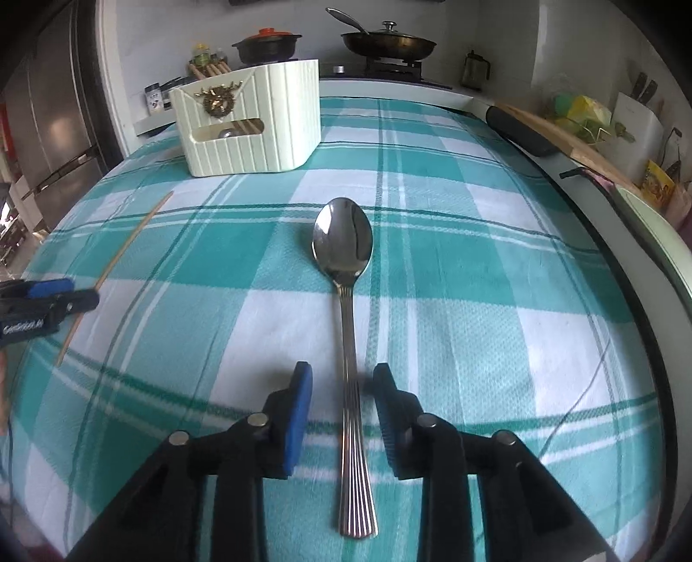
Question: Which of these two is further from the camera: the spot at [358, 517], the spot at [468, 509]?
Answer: The spot at [358, 517]

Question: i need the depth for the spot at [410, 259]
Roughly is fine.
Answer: 18 centimeters

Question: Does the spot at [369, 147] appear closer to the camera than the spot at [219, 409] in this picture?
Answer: No

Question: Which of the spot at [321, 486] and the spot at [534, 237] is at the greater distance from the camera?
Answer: The spot at [534, 237]

